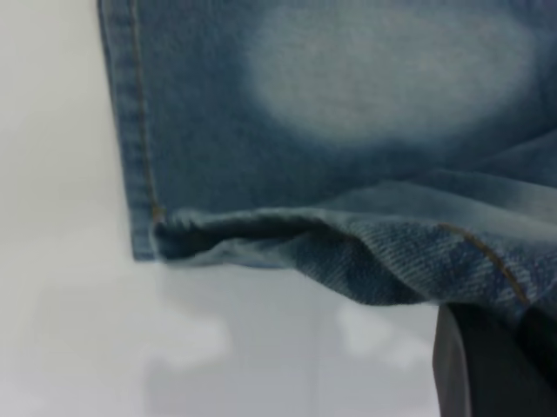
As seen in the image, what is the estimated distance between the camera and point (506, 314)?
11.6 centimetres

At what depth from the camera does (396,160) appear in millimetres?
323

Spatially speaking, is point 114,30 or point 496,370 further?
point 114,30

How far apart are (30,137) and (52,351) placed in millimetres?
119

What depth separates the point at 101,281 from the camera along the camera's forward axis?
29.3cm

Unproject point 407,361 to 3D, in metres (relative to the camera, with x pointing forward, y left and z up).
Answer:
(0.307, -0.071, -0.084)

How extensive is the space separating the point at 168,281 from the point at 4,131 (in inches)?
4.90

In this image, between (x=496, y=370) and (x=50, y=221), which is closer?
(x=496, y=370)

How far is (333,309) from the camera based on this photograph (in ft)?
1.007

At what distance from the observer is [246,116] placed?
32.0cm

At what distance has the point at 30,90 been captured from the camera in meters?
0.307

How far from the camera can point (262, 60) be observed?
0.326m

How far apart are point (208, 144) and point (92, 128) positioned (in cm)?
6.6

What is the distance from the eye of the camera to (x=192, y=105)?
31.8 cm

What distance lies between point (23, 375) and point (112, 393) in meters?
0.046

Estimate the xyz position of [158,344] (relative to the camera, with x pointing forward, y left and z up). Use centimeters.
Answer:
(29.1, 6.8, -7.1)

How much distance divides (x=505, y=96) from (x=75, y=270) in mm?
277

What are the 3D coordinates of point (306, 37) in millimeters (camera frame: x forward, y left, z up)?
(332, -14, 110)

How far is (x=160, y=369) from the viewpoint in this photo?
288 millimetres

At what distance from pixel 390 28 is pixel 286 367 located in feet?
0.714
